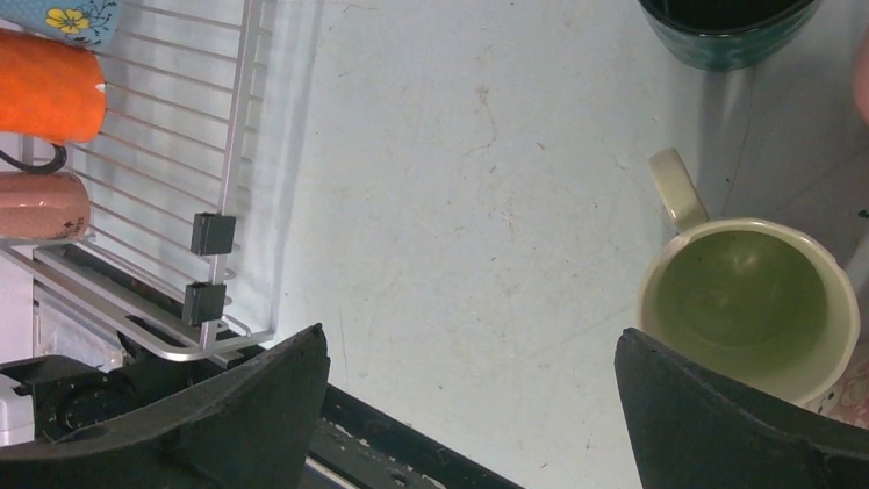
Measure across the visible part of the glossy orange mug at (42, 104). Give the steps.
Physical size: about 12.2 cm
Endpoints: (42, 38), (42, 173)
Size in pixels = 173 - 38 = 135 px
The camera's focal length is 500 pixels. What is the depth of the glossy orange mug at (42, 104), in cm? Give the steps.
Depth = focal length * physical size / size in pixels = 500 * 12.2 / 135 = 45.2 cm
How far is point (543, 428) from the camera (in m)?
0.36
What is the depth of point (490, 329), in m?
0.37
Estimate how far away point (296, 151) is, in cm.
42.6
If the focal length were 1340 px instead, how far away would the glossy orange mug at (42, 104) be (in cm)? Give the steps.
Depth = focal length * physical size / size in pixels = 1340 * 12.2 / 135 = 121.1 cm
